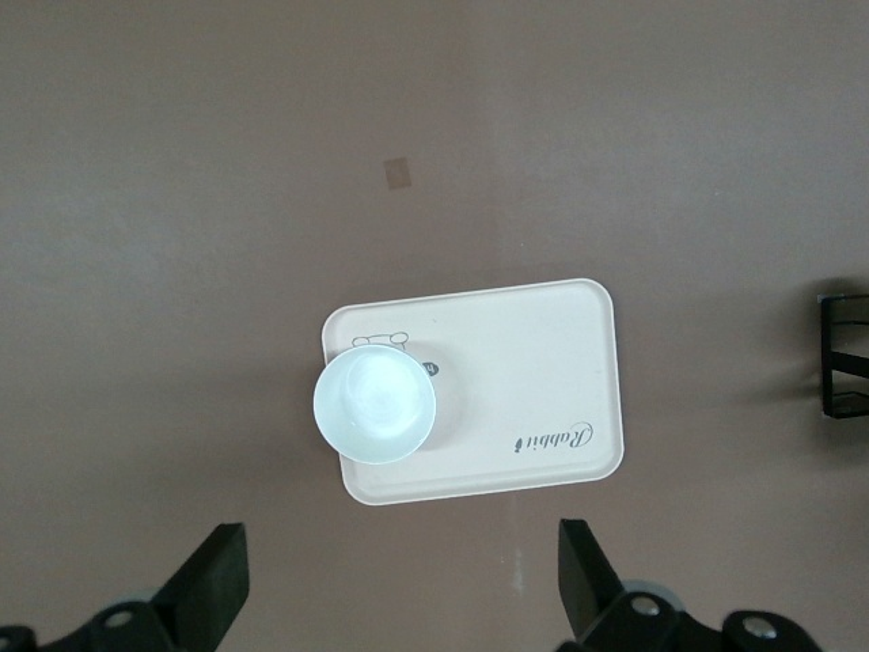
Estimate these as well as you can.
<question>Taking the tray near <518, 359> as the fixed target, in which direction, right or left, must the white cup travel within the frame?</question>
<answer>right</answer>
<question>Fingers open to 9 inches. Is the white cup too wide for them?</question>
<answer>no</answer>
